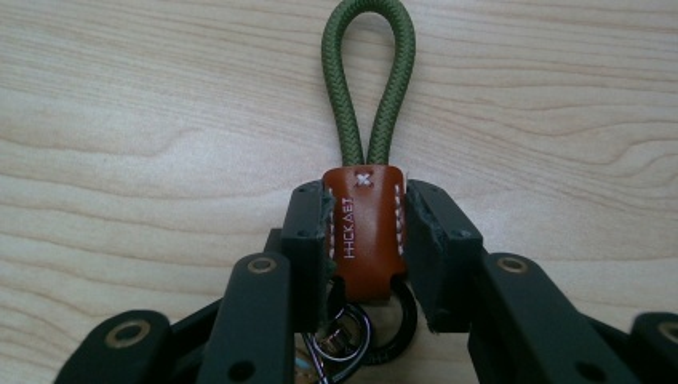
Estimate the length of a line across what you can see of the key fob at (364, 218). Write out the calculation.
Real size ≈ 3.4 cm
Edges: (364, 165), (364, 301)
Size in pixels = 301 − 165 = 136 px
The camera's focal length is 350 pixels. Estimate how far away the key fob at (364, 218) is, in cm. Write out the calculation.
Distance from the camera = focal length × real size ÷ size in pixels = 350 × 3.4 ÷ 136 = 8.8 cm
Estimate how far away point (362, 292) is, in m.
0.084
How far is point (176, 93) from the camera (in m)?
0.125
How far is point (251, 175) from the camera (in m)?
0.117
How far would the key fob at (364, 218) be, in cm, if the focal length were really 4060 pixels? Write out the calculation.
Distance from the camera = focal length × real size ÷ size in pixels = 4060 × 3.4 ÷ 136 = 101.5 cm
